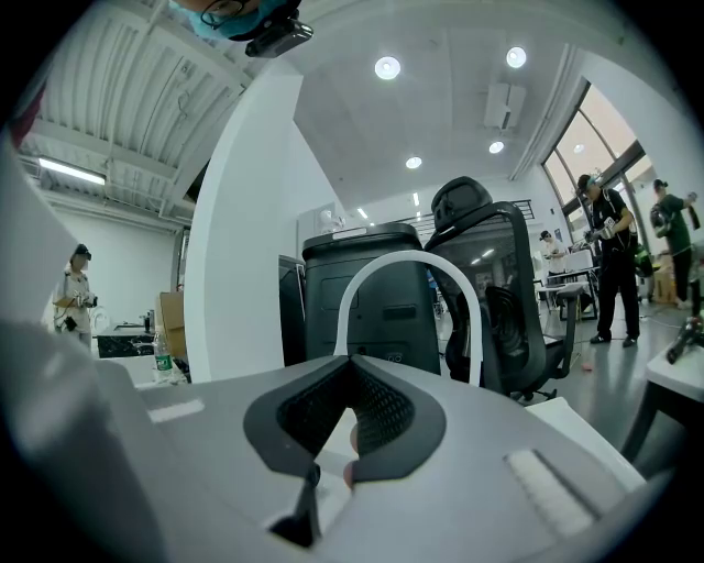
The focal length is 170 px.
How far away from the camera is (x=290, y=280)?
97.8cm

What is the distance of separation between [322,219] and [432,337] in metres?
1.796

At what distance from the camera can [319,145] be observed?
13.546 feet

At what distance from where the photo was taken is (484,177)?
471.8cm

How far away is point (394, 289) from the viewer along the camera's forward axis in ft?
1.939

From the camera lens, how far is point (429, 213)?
5.569 m

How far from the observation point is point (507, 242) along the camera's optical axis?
414 millimetres

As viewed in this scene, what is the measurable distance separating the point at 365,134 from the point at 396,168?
1.600 metres

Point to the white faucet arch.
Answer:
[409, 257]

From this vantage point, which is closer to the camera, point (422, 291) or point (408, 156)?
point (422, 291)

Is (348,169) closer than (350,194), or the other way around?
(348,169)

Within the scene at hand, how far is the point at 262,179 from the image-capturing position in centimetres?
49.7

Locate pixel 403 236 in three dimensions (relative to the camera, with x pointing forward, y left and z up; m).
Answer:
(0.609, -0.187, 0.149)

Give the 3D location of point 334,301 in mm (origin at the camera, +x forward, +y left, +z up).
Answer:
(640, 72, -98)

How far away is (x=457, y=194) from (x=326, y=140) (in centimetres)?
506.2

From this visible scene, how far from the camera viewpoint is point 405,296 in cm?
58.1

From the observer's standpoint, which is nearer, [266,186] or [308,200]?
[266,186]

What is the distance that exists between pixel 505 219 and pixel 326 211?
1.864 metres
